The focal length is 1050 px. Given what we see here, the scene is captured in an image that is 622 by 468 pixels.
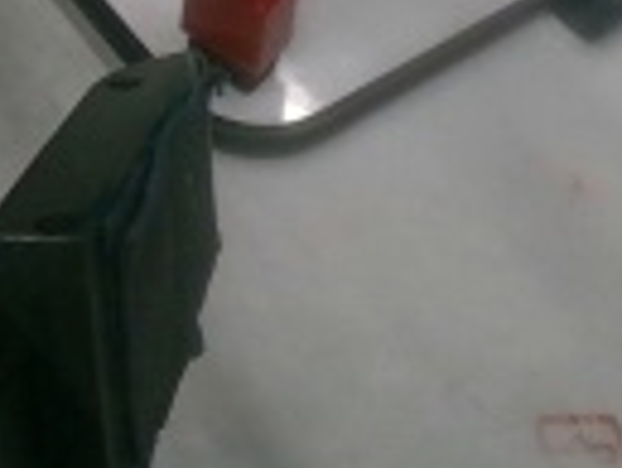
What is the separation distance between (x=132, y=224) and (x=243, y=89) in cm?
11.0

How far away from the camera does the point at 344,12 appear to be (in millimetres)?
199

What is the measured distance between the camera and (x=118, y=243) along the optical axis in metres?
0.08

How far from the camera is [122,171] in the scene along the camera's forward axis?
0.265 feet

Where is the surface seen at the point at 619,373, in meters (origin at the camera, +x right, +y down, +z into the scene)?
(0.050, 0.022, 0.170)

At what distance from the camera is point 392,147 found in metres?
0.19

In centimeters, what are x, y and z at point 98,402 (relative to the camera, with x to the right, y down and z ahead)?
(-1.5, 1.2, 7.7)

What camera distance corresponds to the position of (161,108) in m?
0.09

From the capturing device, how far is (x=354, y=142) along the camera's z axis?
18.7 cm

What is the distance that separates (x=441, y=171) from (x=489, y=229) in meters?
0.01

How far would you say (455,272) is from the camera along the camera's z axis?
0.18 meters

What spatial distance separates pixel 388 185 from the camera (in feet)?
0.60

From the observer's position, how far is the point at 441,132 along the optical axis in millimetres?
191

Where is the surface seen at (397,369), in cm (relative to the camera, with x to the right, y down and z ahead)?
(1.4, 2.1, 16.7)
